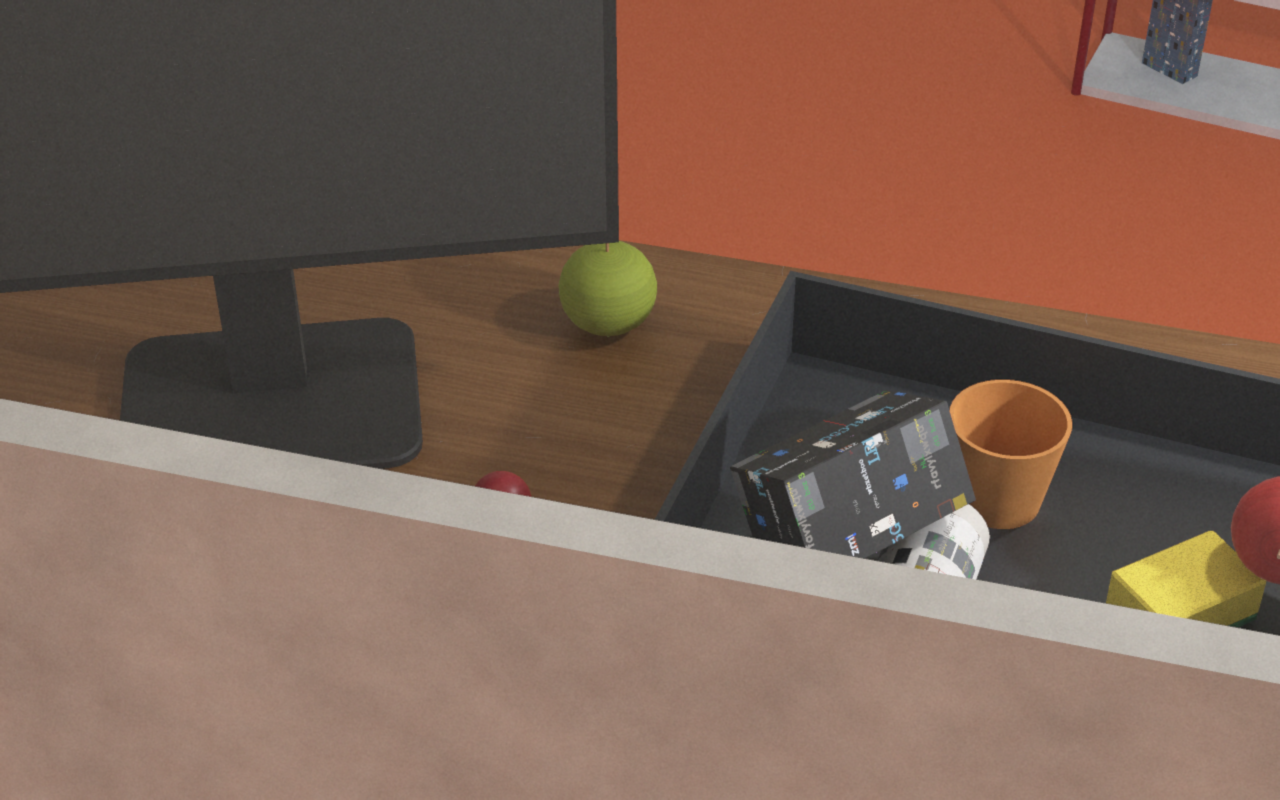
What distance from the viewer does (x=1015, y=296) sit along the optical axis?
2.902 m

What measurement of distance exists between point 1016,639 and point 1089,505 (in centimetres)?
83.7

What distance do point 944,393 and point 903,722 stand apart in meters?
0.888

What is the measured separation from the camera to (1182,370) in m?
1.450

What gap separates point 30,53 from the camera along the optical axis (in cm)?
131.2

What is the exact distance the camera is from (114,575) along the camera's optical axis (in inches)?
28.51

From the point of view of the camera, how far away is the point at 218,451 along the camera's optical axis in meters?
0.690

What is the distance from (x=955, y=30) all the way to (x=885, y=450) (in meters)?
2.319

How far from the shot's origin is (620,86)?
3337 mm

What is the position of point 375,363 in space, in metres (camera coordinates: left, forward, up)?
(0.201, 1.551, 0.028)

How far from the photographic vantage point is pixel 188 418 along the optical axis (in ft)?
4.931

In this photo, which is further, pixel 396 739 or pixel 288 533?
pixel 396 739

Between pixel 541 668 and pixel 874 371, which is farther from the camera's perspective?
pixel 874 371

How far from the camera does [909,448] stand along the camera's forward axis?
129.0 centimetres

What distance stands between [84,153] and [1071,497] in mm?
720

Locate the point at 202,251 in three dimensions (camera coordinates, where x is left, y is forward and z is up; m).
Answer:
(0.306, 1.428, 0.104)

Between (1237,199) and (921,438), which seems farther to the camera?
(1237,199)

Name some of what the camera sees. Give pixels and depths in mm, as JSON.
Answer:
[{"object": "box", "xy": [857, 477], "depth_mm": 1275}, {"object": "sponge", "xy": [1191, 583], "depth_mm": 1327}]
